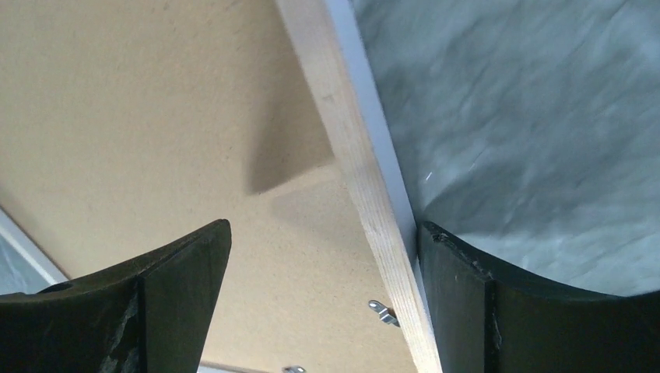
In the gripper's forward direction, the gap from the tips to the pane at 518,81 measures 0.5 inches.
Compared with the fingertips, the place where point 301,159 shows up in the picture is higher.
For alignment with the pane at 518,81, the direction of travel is right.
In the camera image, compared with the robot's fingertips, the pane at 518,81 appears higher.
